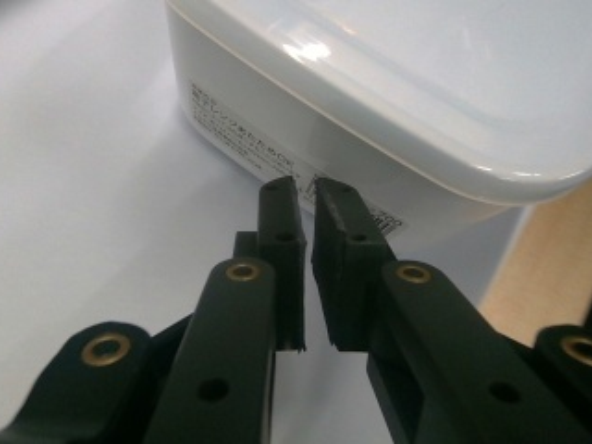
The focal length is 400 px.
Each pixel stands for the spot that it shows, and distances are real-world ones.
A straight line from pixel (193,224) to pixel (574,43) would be 11.2 cm long.
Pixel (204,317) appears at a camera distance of 6.3 cm.
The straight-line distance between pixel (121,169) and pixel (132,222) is 1.9 cm.
